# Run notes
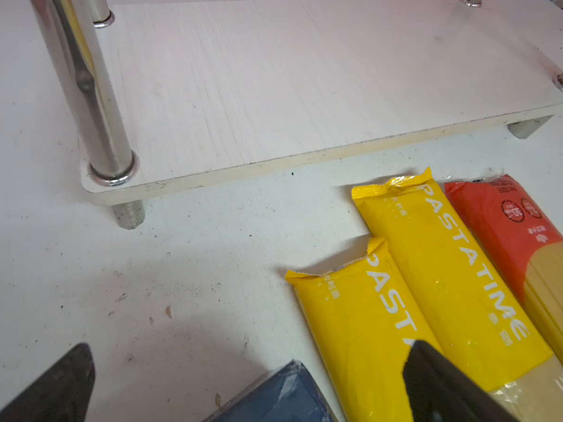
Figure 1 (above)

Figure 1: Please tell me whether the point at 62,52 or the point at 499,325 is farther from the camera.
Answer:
point at 499,325
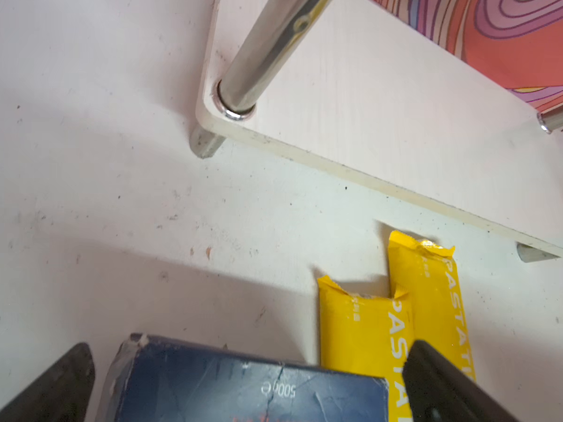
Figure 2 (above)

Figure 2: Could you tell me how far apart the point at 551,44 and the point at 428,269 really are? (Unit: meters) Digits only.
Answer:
0.529
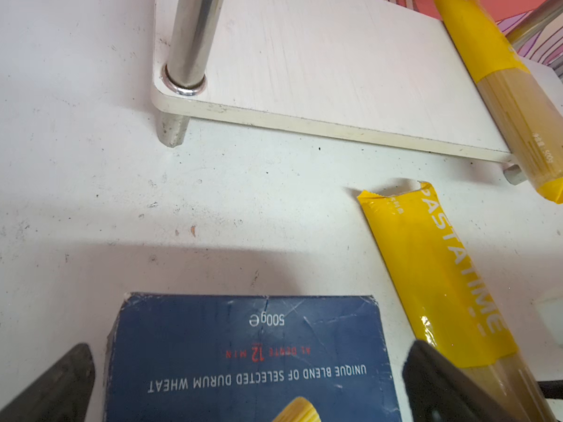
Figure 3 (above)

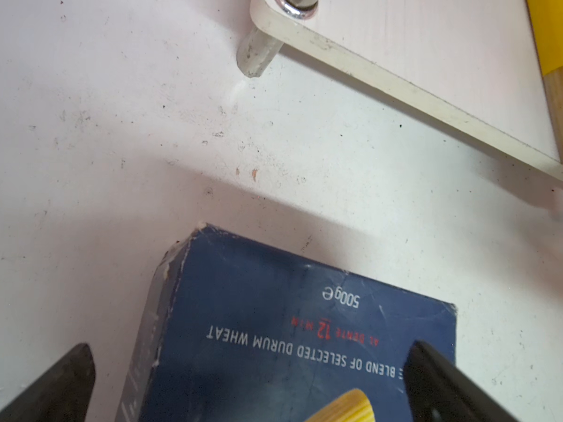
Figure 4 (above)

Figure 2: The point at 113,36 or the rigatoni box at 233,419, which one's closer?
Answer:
rigatoni box at 233,419
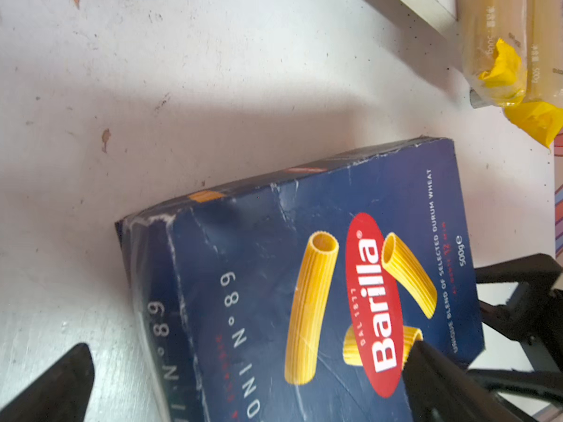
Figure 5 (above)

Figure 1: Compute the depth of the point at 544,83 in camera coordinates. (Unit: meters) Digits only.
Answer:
0.358
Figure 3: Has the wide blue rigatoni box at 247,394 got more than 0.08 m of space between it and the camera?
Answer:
Yes.
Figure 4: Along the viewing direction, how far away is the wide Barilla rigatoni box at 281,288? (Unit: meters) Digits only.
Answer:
0.128
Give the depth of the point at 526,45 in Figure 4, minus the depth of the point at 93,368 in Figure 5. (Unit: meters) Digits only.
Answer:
0.206
